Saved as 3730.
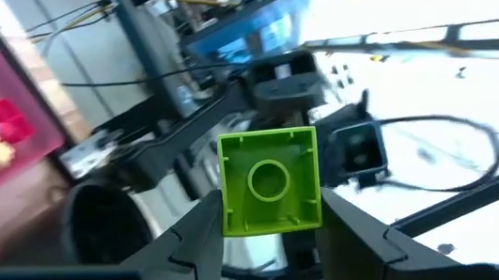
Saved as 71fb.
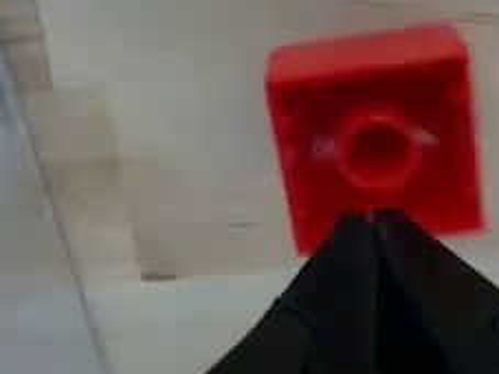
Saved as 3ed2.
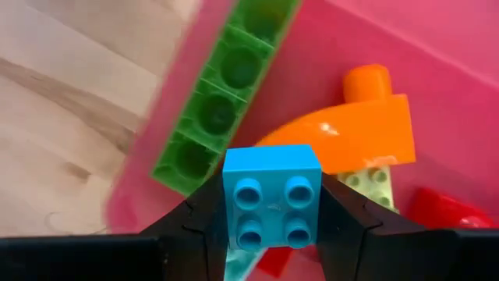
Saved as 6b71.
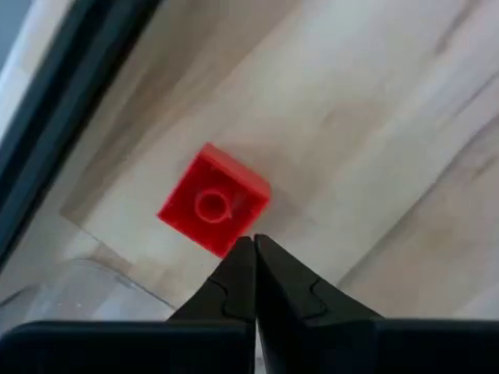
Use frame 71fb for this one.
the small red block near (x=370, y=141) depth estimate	0.11m
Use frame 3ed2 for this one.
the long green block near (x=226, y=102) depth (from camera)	0.15m
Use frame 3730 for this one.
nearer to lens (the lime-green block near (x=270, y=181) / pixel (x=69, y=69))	the lime-green block near (x=270, y=181)
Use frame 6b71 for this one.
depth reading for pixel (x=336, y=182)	0.15m
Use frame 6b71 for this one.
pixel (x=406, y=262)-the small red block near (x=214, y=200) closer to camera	the small red block near (x=214, y=200)
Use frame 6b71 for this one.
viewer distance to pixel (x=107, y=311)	0.17m
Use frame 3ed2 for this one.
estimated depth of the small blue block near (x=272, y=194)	0.08m
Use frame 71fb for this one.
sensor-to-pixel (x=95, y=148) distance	0.14m
